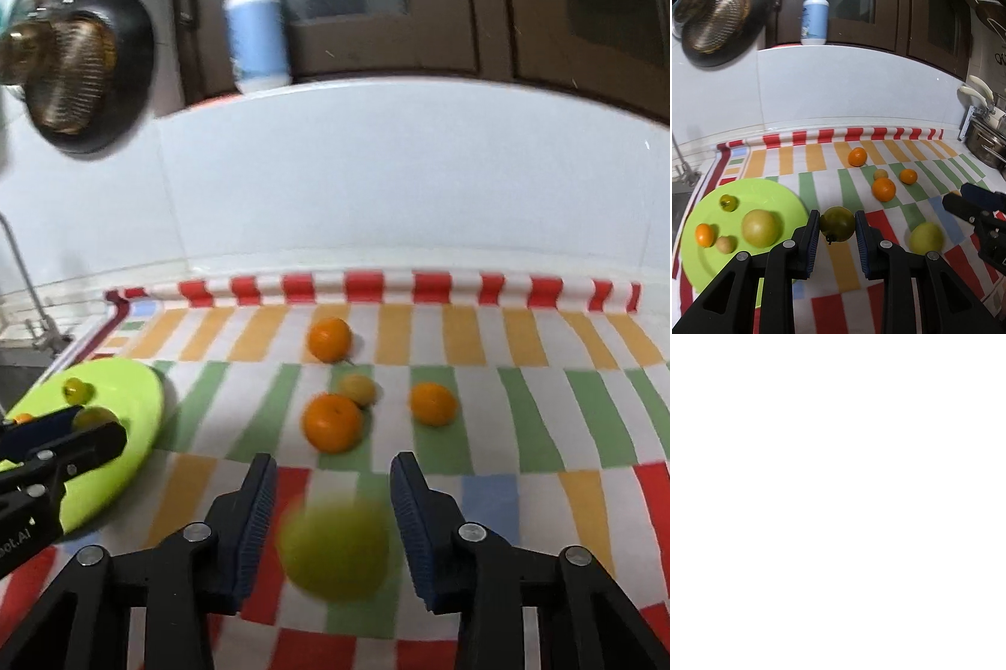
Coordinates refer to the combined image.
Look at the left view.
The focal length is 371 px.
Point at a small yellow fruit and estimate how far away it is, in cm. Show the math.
Pixel: (358, 389)
Endpoints: (341, 377), (376, 399)
Apparent span = √((376 - 341)² + (399 - 377)²) = 41 px
Real span ≈ 3.1 cm
Depth = focal length × real span / apparent span = 371 × 3.1 / 41 = 28.1 cm
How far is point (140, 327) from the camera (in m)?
0.437
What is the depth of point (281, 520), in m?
0.216
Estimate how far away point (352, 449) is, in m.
0.256
